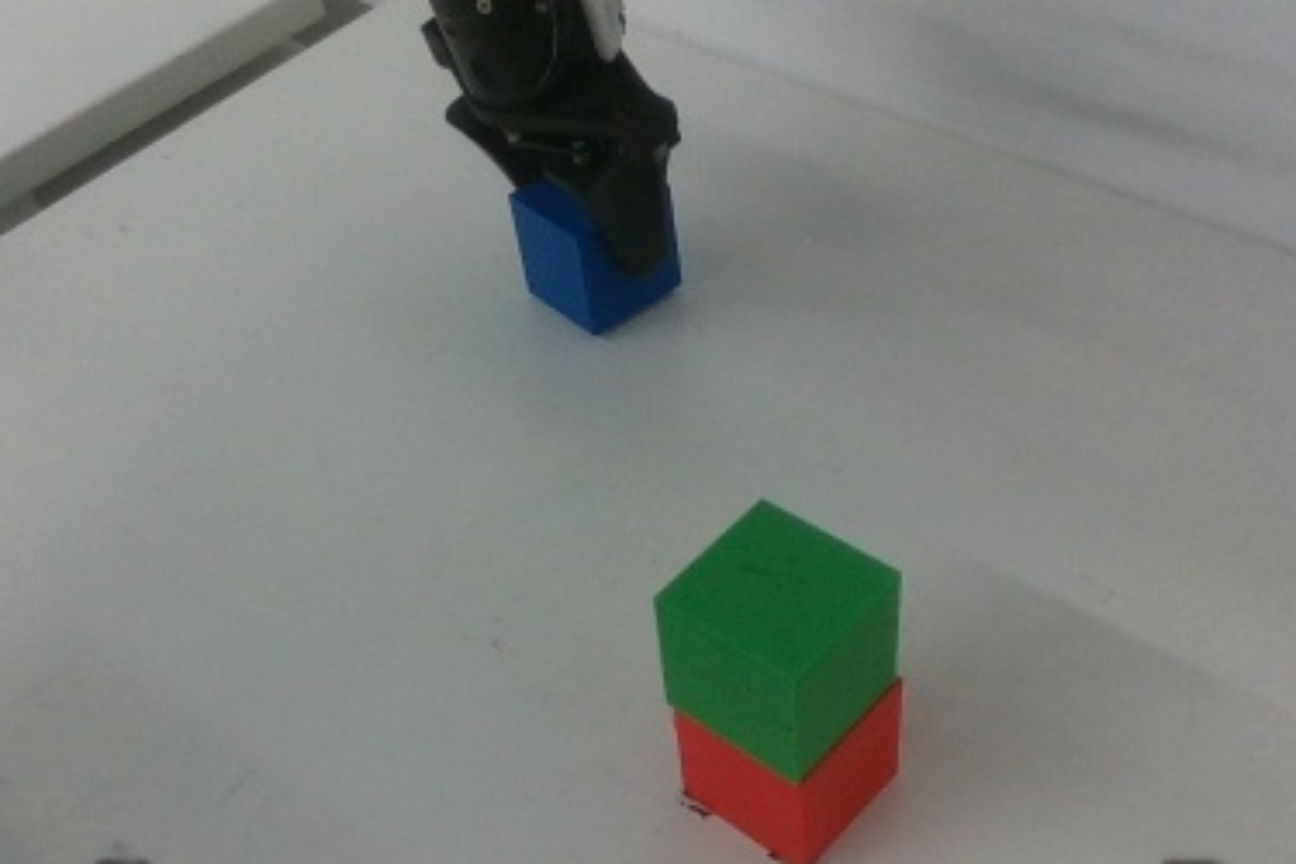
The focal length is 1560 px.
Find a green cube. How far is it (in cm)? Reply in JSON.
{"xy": [779, 613], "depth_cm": 43.0}
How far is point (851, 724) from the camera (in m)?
0.46
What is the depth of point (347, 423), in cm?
65.6
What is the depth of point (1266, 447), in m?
0.59
